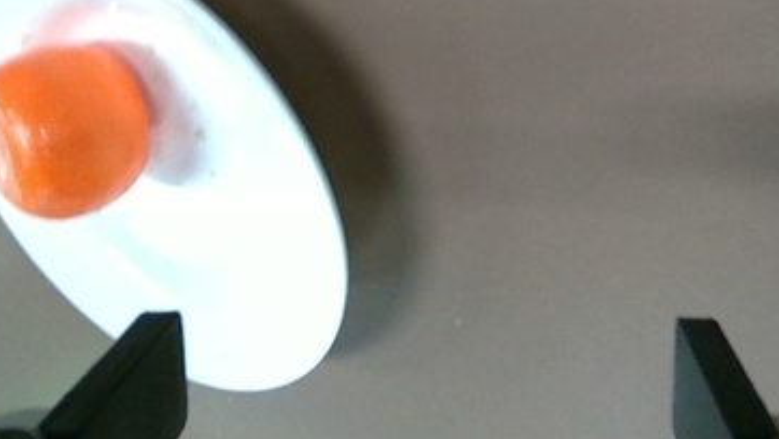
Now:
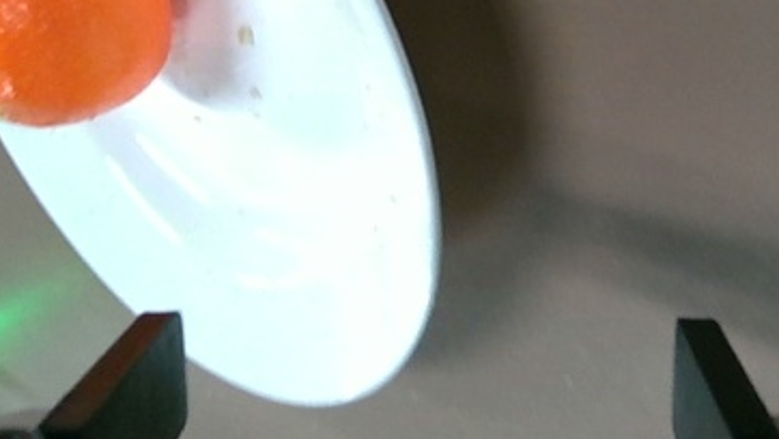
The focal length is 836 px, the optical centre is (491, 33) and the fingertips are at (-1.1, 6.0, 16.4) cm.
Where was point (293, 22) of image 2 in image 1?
[230, 117]
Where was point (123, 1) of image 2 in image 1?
[116, 122]
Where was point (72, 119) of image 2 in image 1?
[88, 210]
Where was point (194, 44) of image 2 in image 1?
[166, 146]
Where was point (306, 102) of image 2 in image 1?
[246, 168]
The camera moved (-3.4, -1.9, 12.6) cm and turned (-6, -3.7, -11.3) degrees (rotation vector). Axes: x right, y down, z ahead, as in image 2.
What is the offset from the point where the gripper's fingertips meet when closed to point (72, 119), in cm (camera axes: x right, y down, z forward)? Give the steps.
Match in image 1: (88, 210)
Lens distortion: small
Without the rotation = (88, 210) rotated by (6, 3.7, 11.3) degrees = (139, 44)
Disparity in y = 44 - 119 = -75 px
Pixels from centre = 44 - 33 = 11 px
Depth = (focal length * move down - pixels from centre * move ahead) / disparity = (836 * (-1.9) - 11 * 12.6) / (-75) = (-1588.4 - 138.6) / (-75) = -1727 / (-75) = 23.0 cm
Right of the camera = (x - centre x) * depth / focal length = (72 - 491) * 23.0 / 836 = -11.5 cm
Down from the camera = (y - centre y) * depth / focal length = (119 - 33) * 23.0 / 836 = 2.4 cm
Offset = (right, down, depth) - fingertips = (-11.5, 2.4, 23.0) - (-1.1, 6.0, 16.4) = (-10.4, -3.6, 6.6) cm
Would closing now pinch that exact spot? no
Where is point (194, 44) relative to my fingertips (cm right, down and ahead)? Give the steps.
Match in image 1: (166, 146)
Lens distortion: small
Without the rotation = (166, 146) rotated by (6, 3.7, 11.3) degrees = (221, -2)
Disparity in y = -2 - 44 = -46 px
Pixels from centre = -2 - 33 = -35 px
Depth = (focal length * move down - pixels from centre * move ahead) / disparity = (836 * (-1.9) - (-35) * 12.6) / (-46) = (-1588.4 - (-441)) / (-46) = -1147.4 / (-46) = 24.9 cm
Right of the camera = (x - centre x) * depth / focal length = (194 - 491) * 24.9 / 836 = -8.8 cm
Down from the camera = (y - centre y) * depth / focal length = (44 - 33) * 24.9 / 836 = 0.3 cm
Offset = (right, down, depth) - fingertips = (-8.8, 0.3, 24.9) - (-1.1, 6.0, 16.4) = (-7.7, -5.7, 8.5) cm
Would closing now pinch that exact spot? no
